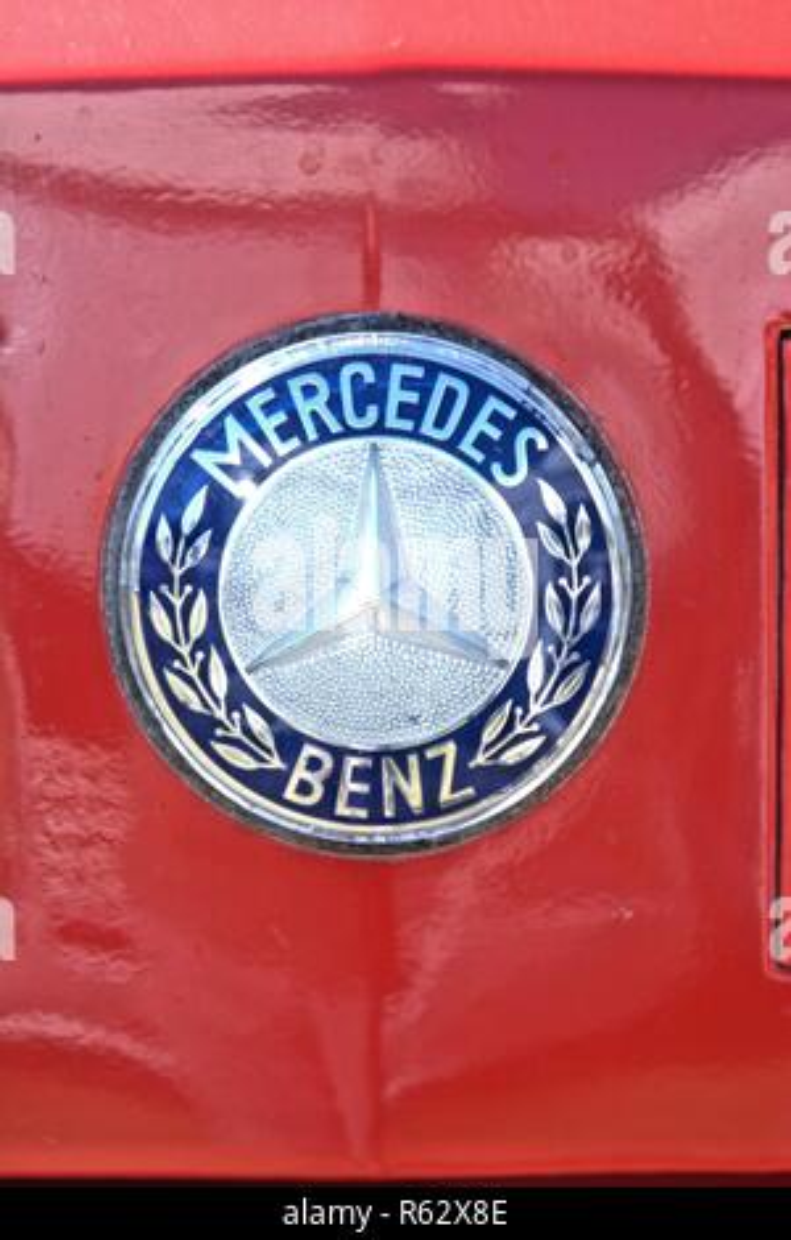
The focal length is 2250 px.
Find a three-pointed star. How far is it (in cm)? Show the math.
Location: (375, 592)
Opposite edges: (367, 631), (378, 447)
Apparent size = √((378 - 367)² + (631 - 447)²) = 184 px
Physical size ≈ 3.1 cm
Distance = focal length · physical size / apparent size = 2250 · 3.1 / 184 = 37.9 cm
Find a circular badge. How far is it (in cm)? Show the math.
Location: (375, 584)
Opposite edges: (112, 531), (639, 637)
Apparent size = √((639 - 112)² + (637 - 531)²) = 538 px
Physical size ≈ 9.0 cm
Distance = focal length · physical size / apparent size = 2250 · 9.0 / 538 = 37.6 cm
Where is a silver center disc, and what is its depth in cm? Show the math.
Location: (375, 592)
Opposite edges: (220, 600), (533, 587)
Apparent size = √((533 - 220)² + (600 - 587)²) = 313 px
Physical size ≈ 5.2 cm
Distance = focal length · physical size / apparent size = 2250 · 5.2 / 313 = 37.4 cm
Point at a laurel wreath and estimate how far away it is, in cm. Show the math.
Location: (193, 655)
Opposite edges: (162, 515), (241, 769)
Apparent size = √((241 - 162)² + (769 - 515)²) = 266 px
Physical size ≈ 4.5 cm
Distance = focal length · physical size / apparent size = 2250 · 4.5 / 266 = 38.1 cm
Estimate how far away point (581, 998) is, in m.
0.390
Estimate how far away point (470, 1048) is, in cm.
39.0
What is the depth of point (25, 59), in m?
0.378
